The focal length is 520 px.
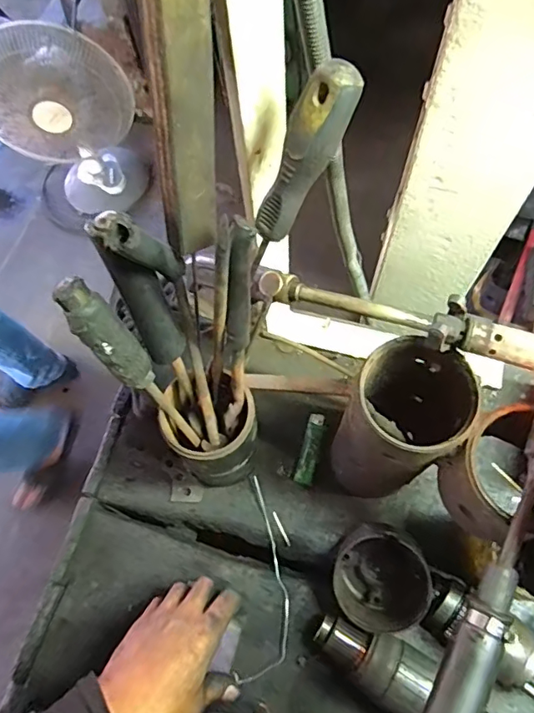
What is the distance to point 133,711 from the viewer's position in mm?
392

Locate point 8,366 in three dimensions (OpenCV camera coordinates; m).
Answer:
(-0.676, 0.027, 1.374)

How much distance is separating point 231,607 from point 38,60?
61.19 inches

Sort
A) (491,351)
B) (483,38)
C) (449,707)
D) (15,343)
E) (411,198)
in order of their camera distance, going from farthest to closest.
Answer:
(15,343) > (411,198) > (483,38) > (491,351) > (449,707)

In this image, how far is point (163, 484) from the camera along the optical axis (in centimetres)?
58.8

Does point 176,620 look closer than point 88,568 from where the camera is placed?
Yes

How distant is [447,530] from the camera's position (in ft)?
1.861

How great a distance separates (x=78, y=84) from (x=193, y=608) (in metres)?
1.476

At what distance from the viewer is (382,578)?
0.536 metres

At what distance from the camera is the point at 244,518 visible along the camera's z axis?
1.895 feet

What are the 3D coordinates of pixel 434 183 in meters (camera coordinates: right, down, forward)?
(0.184, -0.190, 0.577)

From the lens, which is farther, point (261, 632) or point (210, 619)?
point (261, 632)

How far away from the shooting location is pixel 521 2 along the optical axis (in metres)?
0.393

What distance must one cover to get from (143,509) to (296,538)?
0.572ft

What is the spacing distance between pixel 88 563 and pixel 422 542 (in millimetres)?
357

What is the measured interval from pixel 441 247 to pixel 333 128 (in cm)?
42.6

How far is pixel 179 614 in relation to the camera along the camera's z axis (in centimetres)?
45.6

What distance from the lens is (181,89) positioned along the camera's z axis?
262 millimetres

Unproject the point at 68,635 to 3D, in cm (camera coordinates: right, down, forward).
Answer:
(-20.4, 28.6, 53.7)

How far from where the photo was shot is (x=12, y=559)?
1419 mm

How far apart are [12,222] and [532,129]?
2.222 m

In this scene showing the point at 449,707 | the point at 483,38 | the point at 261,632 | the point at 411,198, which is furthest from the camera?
the point at 411,198
